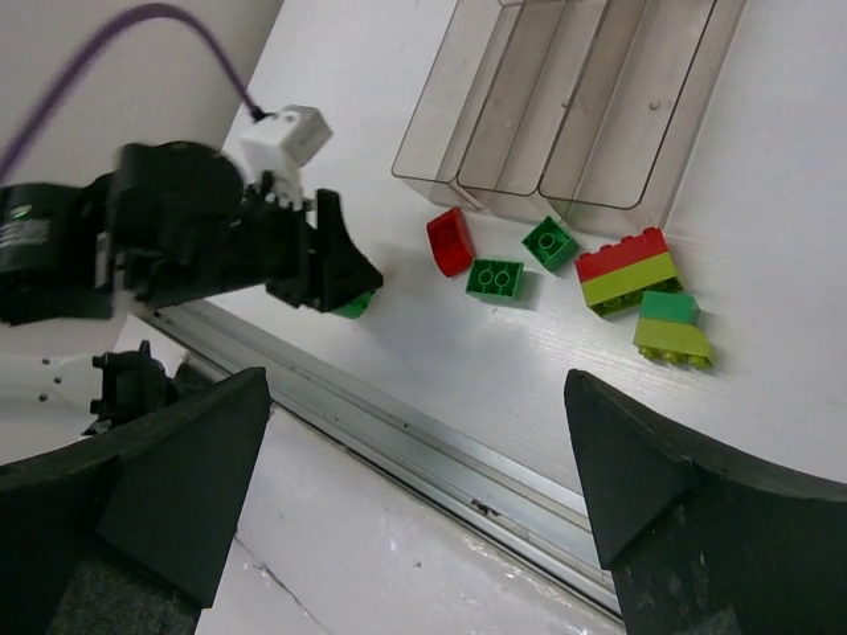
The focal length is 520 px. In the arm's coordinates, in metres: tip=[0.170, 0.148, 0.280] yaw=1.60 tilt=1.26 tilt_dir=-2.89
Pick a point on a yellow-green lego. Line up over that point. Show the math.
Yellow-green lego: pixel (675, 343)
Spot straight below the gripper: (646, 441)
Error right in the image ≈ 0.032 m
Error up in the image ≈ 0.059 m
Image right, in the arm's axes = (cos(yaw), sin(yaw)) = (cos(1.60), sin(1.60)) = (-0.029, 1.000)
Image up, in the arm's axes = (-sin(yaw), cos(yaw)) = (-1.000, -0.029)
Move = error right × image right + error up × image up = 0.032 × (-0.029, 1.000) + 0.059 × (-1.000, -0.029) = (-0.060, 0.030) m
New position = tip + move = (0.170, 0.148) + (-0.060, 0.030) = (0.110, 0.178) m
Distance to move = √((-0.060)² + 0.030²) = 0.067 m
Lined up before the move (within 0.02 m)? 0.067 ≥ 0.02, so no
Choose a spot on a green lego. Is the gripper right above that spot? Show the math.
Green lego: pixel (548, 241)
Spot straight below the gripper: (646, 441)
Error right in the image ≈ -0.055 m
Error up in the image ≈ 0.161 m
Image right, in the arm's axes = (cos(yaw), sin(yaw)) = (cos(1.60), sin(1.60)) = (-0.029, 1.000)
Image up, in the arm's axes = (-sin(yaw), cos(yaw)) = (-1.000, -0.029)
Move = error right × image right + error up × image up = -0.055 × (-0.029, 1.000) + 0.161 × (-1.000, -0.029) = (-0.159, -0.060) m
New position = tip + move = (0.170, 0.148) + (-0.159, -0.060) = (0.011, 0.088) m
Distance to move = √((-0.159)² + (-0.060)²) = 0.170 m
Lined up (within 0.02 m)? 0.170 ≥ 0.02, so no
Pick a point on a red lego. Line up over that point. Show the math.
Red lego: pixel (447, 232)
Spot straight below the gripper: (646, 441)
Error right in the image ≈ -0.146 m
Error up in the image ≈ 0.191 m
Image right, in the arm's axes = (cos(yaw), sin(yaw)) = (cos(1.60), sin(1.60)) = (-0.029, 1.000)
Image up, in the arm's axes = (-sin(yaw), cos(yaw)) = (-1.000, -0.029)
Move = error right × image right + error up × image up = -0.146 × (-0.029, 1.000) + 0.191 × (-1.000, -0.029) = (-0.187, -0.152) m
New position = tip + move = (0.170, 0.148) + (-0.187, -0.152) = (-0.017, -0.004) m
Distance to move = √((-0.187)² + (-0.152)²) = 0.241 m
Lined up before the move (within 0.02 m)? 0.241 ≥ 0.02, so no
